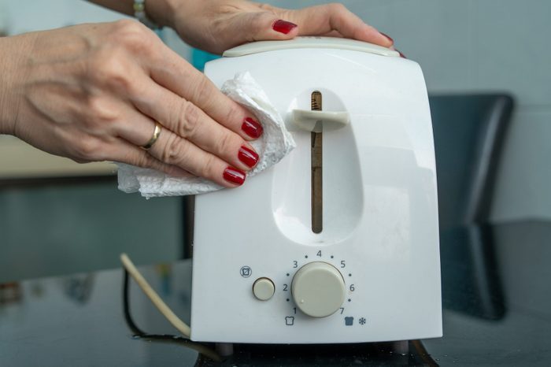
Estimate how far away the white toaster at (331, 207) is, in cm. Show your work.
Edge pixels: (314, 36), (314, 342)
True size ≈ 25.1 cm
Size in the image = 342 − 36 = 306 px
Focal length ≈ 560 px
Depth = focal length × true size / size in the image = 560 × 25.1 / 306 = 45.9 cm
